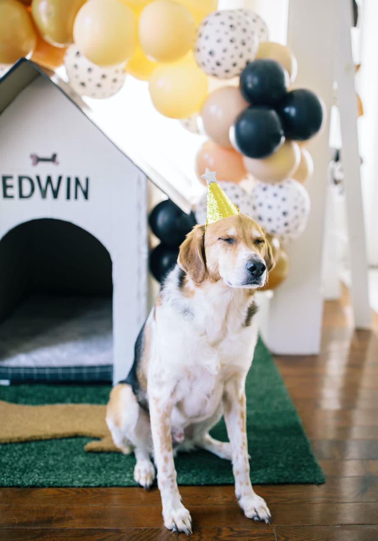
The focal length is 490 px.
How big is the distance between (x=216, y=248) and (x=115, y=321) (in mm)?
1199

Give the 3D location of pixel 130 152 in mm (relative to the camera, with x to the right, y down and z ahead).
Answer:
(-292, -593, 2459)

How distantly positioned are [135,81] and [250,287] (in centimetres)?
267

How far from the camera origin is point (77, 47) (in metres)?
2.47

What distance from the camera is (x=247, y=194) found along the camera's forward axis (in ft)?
8.36

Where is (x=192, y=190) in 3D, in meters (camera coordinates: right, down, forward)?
(0.02, -0.52, 3.17)

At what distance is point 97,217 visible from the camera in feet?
8.27

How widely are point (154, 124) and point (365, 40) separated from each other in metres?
2.74

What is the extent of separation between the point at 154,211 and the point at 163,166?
607 millimetres

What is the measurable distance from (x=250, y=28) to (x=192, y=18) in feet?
0.92

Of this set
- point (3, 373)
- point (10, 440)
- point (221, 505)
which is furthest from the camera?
point (3, 373)

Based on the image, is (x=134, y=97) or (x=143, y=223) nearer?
(x=143, y=223)

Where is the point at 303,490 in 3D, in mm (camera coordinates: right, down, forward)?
(455, 878, 1955)

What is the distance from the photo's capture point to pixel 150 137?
3742mm

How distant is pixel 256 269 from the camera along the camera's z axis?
1500 millimetres

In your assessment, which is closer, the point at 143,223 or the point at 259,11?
the point at 143,223

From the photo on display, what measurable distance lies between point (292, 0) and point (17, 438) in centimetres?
269

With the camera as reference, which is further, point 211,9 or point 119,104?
point 119,104

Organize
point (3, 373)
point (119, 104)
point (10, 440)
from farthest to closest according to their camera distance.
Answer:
point (119, 104) → point (3, 373) → point (10, 440)

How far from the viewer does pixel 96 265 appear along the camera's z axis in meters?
3.85

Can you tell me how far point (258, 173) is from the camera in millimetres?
2482

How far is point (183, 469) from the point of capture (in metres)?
2.07

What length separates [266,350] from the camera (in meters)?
3.28
